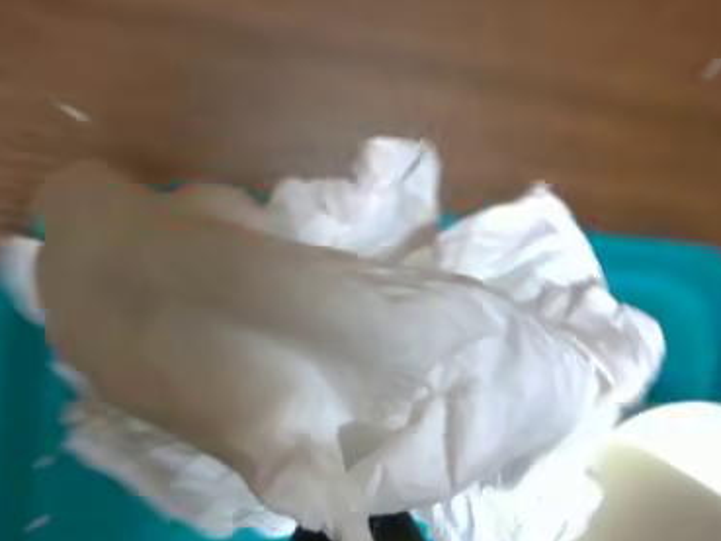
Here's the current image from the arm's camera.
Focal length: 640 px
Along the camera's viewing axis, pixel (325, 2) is 24 centimeters out.
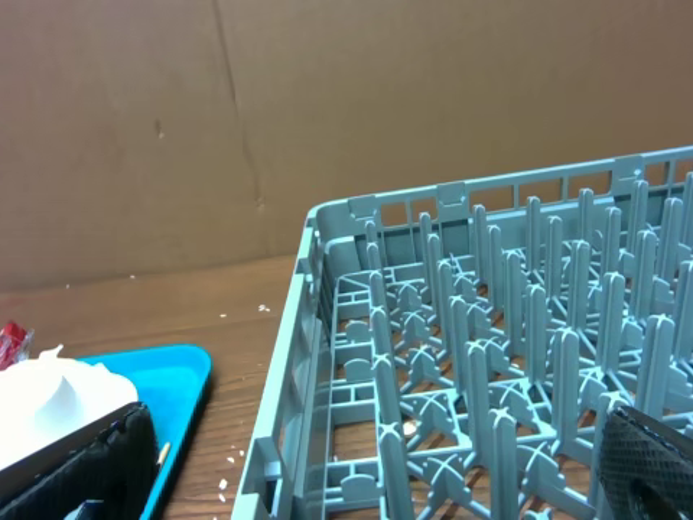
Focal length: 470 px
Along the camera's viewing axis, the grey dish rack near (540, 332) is 31 centimeters out.
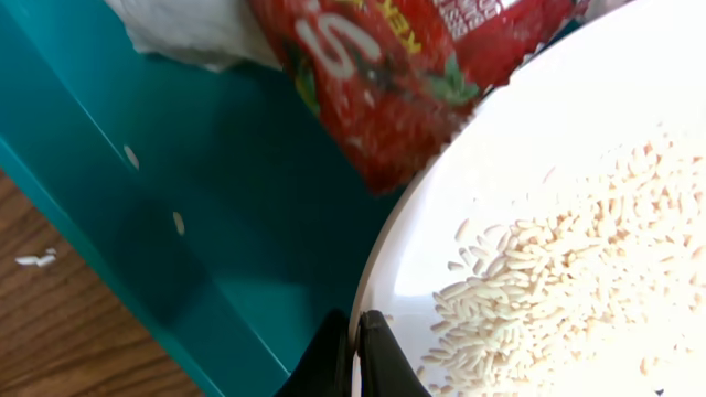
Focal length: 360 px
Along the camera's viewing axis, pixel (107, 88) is 9 centimeters out.
